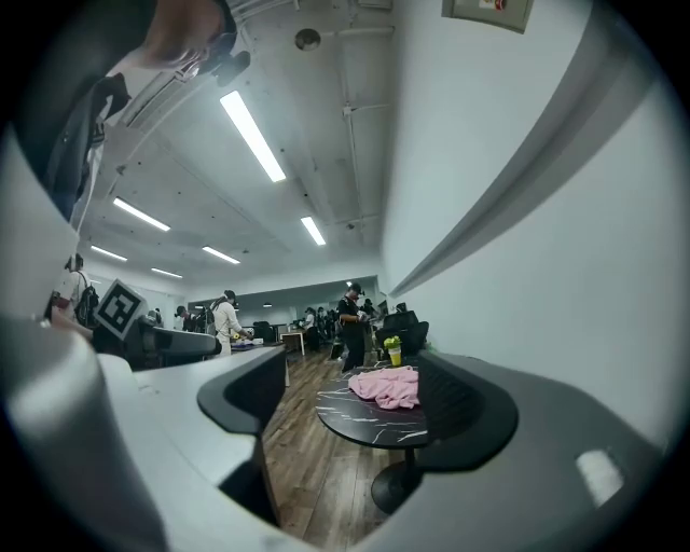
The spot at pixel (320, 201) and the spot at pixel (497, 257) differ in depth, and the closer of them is the spot at pixel (497, 257).
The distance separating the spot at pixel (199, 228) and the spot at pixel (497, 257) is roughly 5.54 meters.
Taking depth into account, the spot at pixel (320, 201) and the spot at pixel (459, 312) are 2.99 meters apart.
